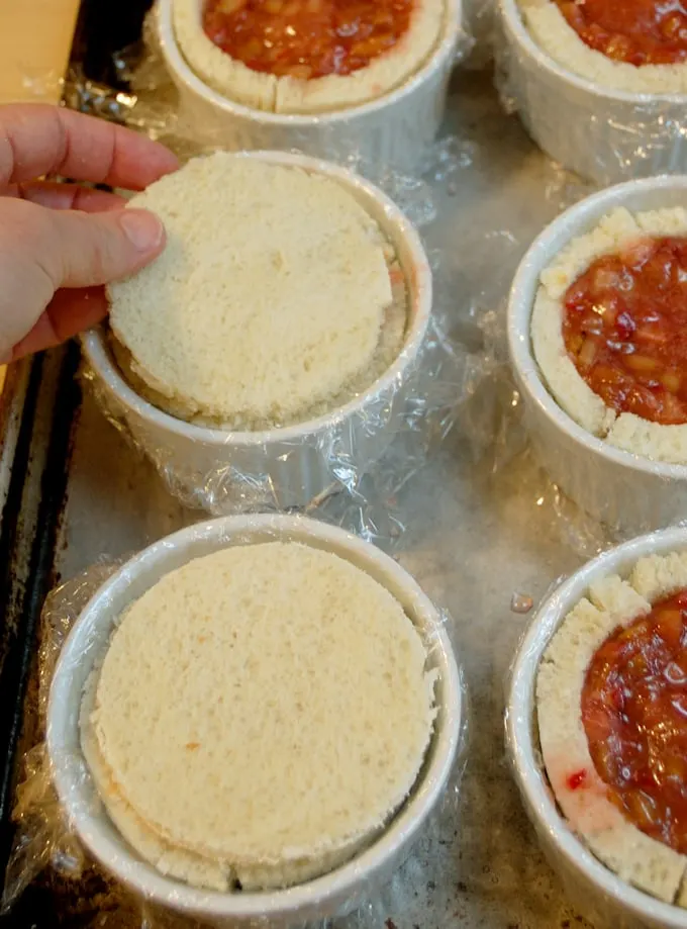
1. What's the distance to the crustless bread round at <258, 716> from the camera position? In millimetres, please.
Roughly 339 millimetres
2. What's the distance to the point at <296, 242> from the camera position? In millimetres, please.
Roughly 400 millimetres
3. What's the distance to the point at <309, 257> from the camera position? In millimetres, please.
Roughly 398 millimetres
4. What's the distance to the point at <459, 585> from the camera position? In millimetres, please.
Roughly 401 millimetres
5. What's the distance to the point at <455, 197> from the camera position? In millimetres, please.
Roughly 465 millimetres
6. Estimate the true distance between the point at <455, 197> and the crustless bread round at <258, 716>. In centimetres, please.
Roughly 19.3 centimetres
